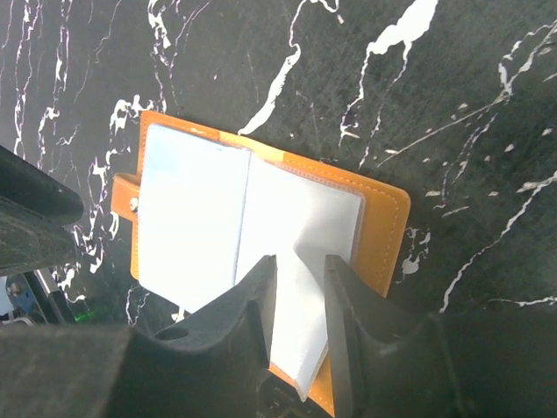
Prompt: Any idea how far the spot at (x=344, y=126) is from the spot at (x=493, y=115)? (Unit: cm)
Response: 5.3 cm

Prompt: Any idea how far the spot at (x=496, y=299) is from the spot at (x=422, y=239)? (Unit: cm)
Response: 3.1 cm

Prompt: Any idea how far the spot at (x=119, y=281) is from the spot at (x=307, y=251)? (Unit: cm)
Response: 18.5 cm

